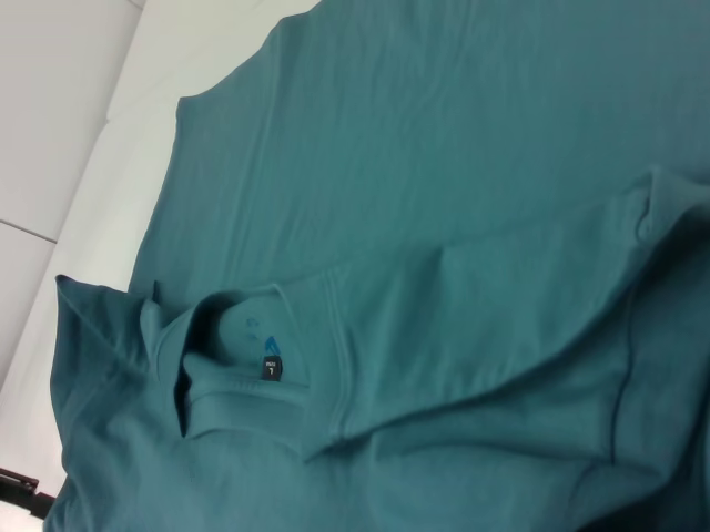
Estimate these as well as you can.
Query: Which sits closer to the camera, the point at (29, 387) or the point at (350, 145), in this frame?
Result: the point at (350, 145)
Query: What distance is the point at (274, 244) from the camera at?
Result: approx. 43.6 centimetres
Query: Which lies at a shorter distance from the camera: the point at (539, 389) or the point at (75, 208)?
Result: the point at (539, 389)
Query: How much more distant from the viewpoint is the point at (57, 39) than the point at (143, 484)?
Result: approx. 51.5 centimetres
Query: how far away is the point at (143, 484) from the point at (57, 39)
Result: approx. 74.6 centimetres
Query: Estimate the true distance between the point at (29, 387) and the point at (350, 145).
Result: approx. 55.6 centimetres
